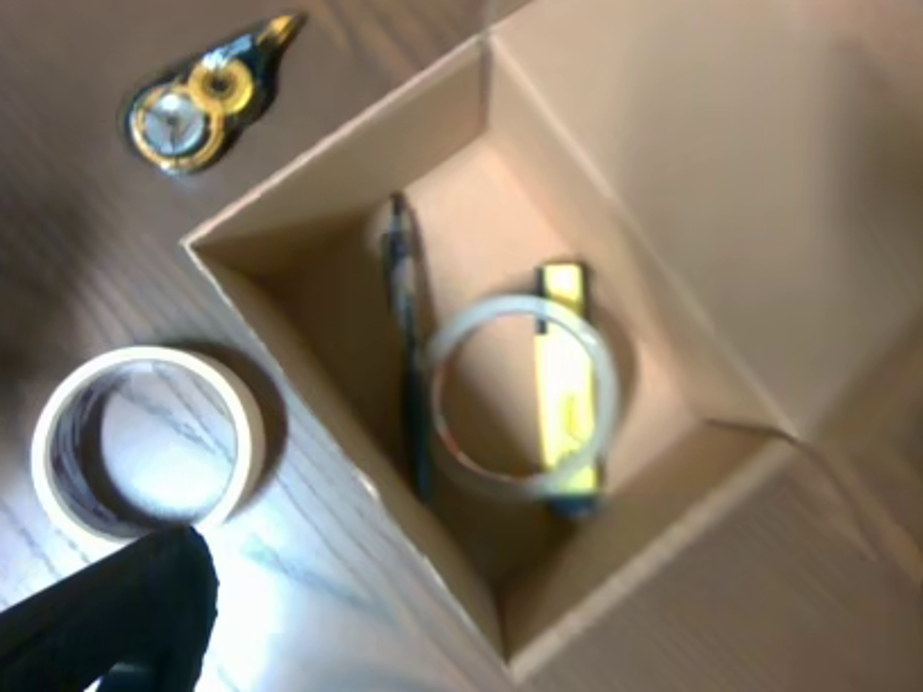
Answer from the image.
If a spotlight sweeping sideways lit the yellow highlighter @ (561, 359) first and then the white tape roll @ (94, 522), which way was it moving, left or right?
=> left
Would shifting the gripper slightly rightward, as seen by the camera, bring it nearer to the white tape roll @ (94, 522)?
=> no
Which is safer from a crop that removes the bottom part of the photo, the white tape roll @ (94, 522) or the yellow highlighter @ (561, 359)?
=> the yellow highlighter
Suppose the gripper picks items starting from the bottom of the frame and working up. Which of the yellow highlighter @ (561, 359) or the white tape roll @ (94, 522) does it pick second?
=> the yellow highlighter
